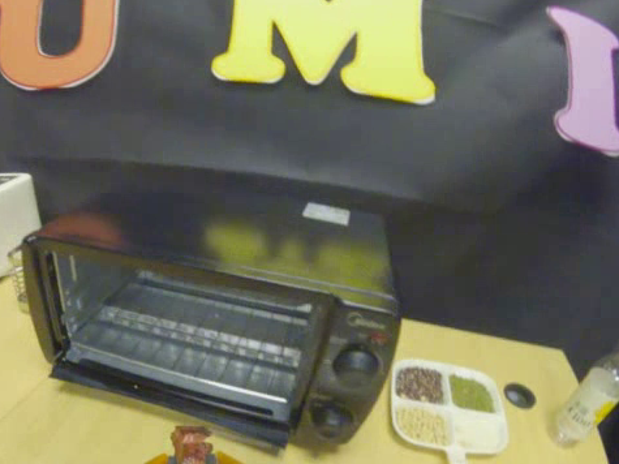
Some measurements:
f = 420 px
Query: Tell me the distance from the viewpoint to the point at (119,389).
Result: 14.5 in.
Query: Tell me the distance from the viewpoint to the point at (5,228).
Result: 21.8 in.
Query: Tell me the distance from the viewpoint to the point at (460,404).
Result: 17.9 in.
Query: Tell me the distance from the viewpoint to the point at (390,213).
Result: 27.5 in.
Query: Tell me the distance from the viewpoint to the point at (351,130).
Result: 26.0 in.
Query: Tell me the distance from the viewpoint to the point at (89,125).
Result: 26.0 in.
